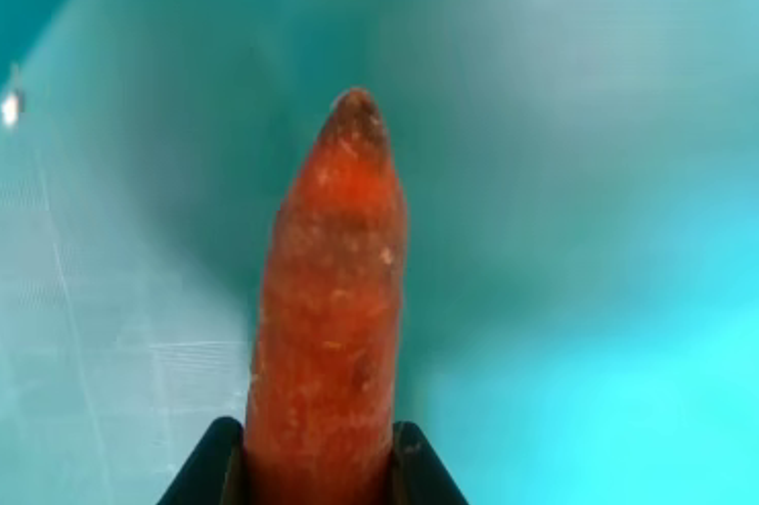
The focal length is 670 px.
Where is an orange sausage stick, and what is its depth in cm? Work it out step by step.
Position in the image: (320, 414)
Edges: (259, 334), (398, 344)
Size in the image = √((398 - 259)² + (344 - 334)²) = 139 px
True size ≈ 1.8 cm
Depth = focal length × true size / size in the image = 670 × 1.8 / 139 = 8.7 cm
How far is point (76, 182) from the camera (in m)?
0.10
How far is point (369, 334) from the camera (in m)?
0.08
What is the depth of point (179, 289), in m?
0.11
